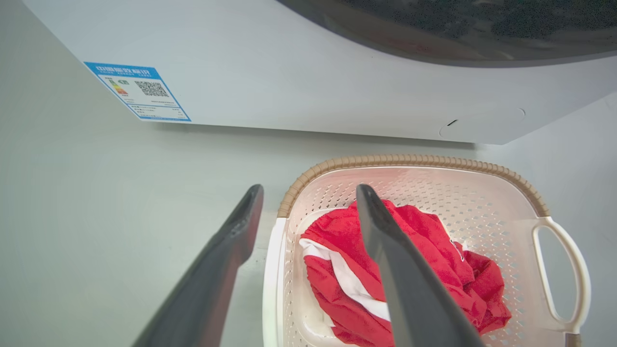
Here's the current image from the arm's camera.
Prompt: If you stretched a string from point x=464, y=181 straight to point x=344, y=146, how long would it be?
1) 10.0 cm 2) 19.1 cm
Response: 2) 19.1 cm

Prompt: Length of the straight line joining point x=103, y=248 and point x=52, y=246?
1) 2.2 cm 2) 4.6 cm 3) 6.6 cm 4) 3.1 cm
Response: 3) 6.6 cm

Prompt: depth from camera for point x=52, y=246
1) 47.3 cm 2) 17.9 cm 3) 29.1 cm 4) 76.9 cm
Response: 3) 29.1 cm

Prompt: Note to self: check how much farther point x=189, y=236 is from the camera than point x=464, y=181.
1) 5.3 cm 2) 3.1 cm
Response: 1) 5.3 cm

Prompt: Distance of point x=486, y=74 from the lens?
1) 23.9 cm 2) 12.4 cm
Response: 1) 23.9 cm

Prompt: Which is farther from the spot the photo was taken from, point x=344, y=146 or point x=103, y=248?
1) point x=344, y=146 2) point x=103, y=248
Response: 1) point x=344, y=146

